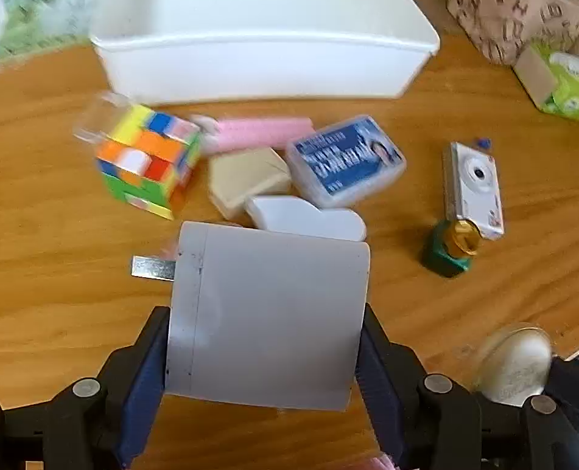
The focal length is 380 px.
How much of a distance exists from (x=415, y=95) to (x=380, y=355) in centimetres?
37.3

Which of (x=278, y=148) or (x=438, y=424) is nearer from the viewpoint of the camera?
(x=438, y=424)

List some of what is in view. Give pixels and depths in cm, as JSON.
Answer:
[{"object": "patterned bag", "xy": [514, 12], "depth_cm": 38.3}, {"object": "white bin", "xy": [264, 67], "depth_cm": 29.6}, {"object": "blue-labelled box", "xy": [346, 161], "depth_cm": 28.8}, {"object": "green jar", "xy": [450, 246], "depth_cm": 27.5}, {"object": "colour cube", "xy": [148, 158], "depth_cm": 23.3}, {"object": "white charger", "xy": [267, 316], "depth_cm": 10.5}]

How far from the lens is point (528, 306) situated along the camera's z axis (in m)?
0.308

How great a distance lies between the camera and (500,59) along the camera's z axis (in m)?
0.460

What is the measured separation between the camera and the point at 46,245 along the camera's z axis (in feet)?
0.813

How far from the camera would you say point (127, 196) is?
262 mm

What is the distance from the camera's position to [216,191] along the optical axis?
268 mm

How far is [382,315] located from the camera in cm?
27.9

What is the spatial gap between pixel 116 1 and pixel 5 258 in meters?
0.269

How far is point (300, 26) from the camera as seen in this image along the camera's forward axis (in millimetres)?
404

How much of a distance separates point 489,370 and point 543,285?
0.255m

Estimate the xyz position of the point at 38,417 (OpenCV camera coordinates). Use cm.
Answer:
(-5.5, 4.2, 6.3)

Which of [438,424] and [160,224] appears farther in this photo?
[160,224]

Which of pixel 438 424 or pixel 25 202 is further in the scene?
pixel 25 202

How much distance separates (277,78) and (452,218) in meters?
0.200

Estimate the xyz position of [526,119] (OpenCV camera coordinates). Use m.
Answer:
(0.335, -0.154, 0.428)

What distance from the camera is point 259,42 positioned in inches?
10.48
